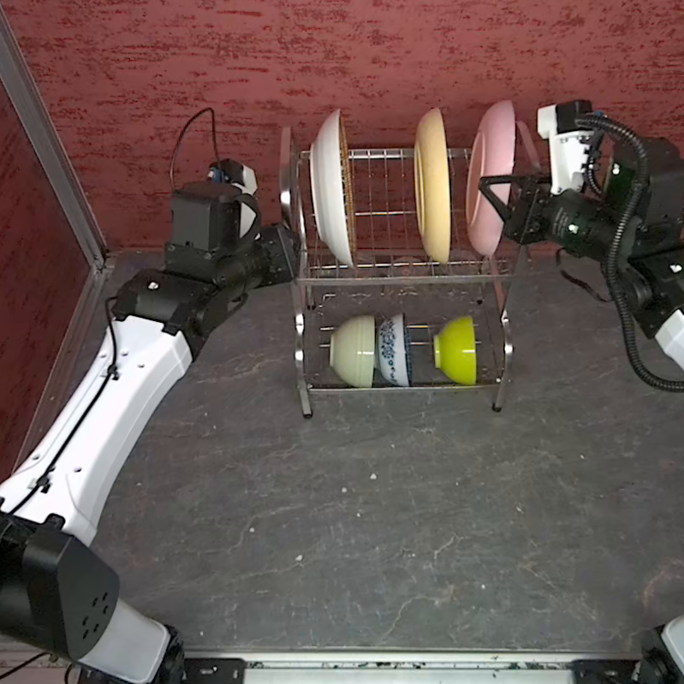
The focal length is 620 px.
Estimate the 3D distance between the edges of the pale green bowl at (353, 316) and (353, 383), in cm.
10.1
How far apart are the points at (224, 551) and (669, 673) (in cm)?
56.4
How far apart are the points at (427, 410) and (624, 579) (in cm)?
36.6
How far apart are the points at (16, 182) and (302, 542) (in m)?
0.72
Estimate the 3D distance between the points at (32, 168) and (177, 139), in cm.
24.7
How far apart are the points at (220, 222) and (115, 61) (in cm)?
53.8
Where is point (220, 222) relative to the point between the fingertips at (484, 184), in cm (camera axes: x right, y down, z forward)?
-27.7, 6.4, -13.9
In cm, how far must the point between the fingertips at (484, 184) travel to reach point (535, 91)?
35.1
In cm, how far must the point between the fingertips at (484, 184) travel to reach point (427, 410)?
42.5
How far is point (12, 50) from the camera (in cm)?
92.9
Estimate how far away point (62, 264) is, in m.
1.15
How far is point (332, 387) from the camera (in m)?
0.95
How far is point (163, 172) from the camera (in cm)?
111.9
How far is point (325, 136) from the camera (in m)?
0.74
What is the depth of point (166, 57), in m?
0.94
